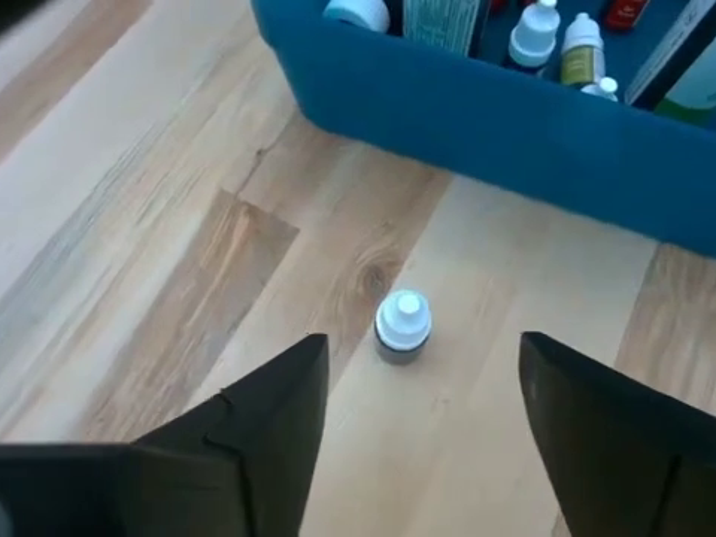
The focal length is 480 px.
So how far away from us is the spot at pixel (261, 418) in this picture in m? 0.068
Give a pixel on a white cap, and its distance along the optical axis in m. (403, 324), 0.143 meters
